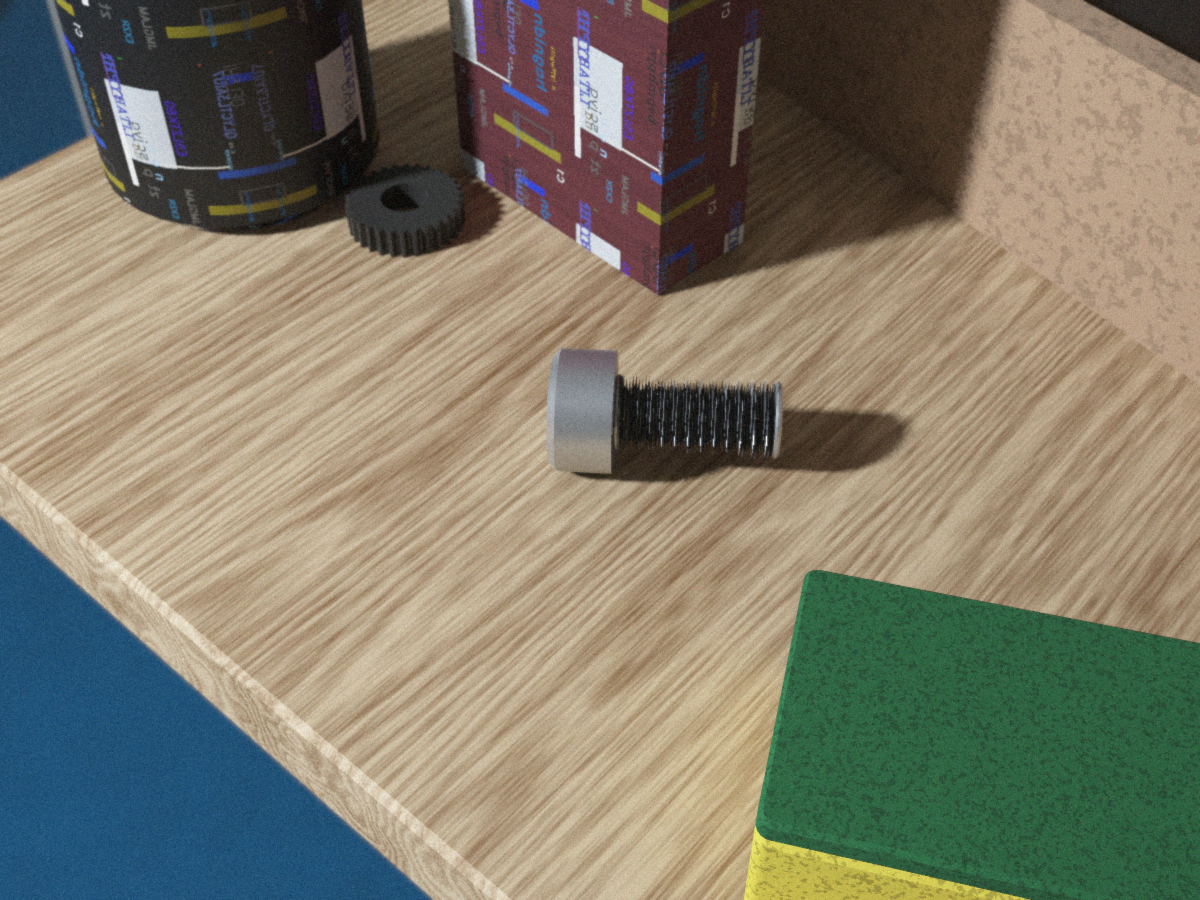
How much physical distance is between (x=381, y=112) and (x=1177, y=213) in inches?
10.03

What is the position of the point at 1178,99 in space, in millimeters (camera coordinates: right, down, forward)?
(144, -87, 356)

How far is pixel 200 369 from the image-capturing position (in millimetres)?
393

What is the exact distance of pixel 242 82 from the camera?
0.40m

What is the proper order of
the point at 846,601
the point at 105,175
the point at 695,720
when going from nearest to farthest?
the point at 846,601
the point at 695,720
the point at 105,175

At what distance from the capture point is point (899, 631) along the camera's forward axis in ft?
0.93

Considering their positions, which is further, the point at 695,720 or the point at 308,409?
the point at 308,409

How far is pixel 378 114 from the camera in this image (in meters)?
0.48

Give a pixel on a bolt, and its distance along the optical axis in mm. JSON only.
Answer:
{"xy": [620, 411], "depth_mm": 351}

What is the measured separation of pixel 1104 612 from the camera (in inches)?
13.16

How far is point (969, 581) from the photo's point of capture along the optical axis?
13.41 inches

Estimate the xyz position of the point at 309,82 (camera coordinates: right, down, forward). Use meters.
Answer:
(-0.083, -0.105, 0.408)

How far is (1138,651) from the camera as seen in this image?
0.28 meters

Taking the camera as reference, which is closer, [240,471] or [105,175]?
[240,471]

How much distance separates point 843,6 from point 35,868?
3.737ft

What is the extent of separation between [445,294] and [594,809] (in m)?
0.17

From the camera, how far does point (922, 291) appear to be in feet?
1.36

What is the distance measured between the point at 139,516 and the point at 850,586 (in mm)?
178
